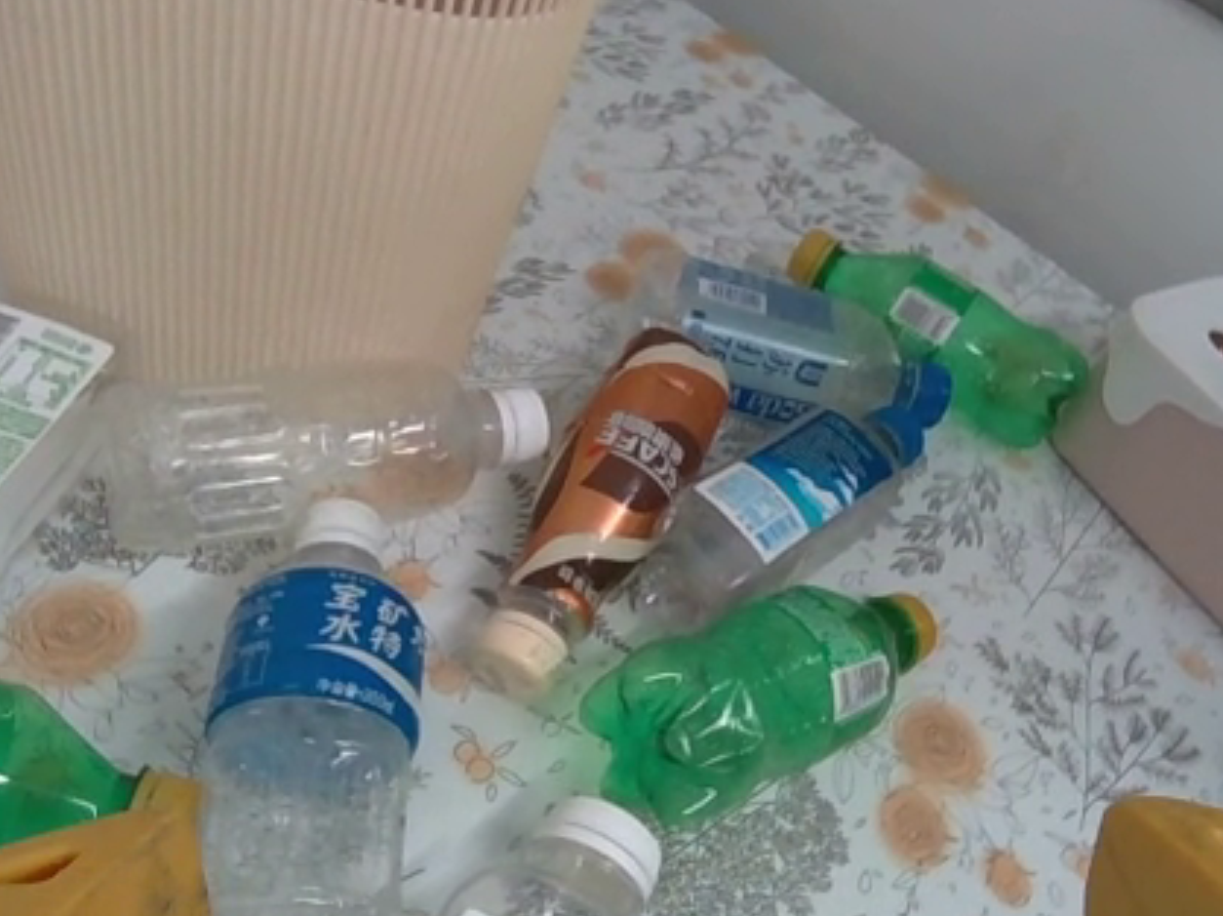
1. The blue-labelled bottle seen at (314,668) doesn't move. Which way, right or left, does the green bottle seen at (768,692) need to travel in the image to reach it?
left
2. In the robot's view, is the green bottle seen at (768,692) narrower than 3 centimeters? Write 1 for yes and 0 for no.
0
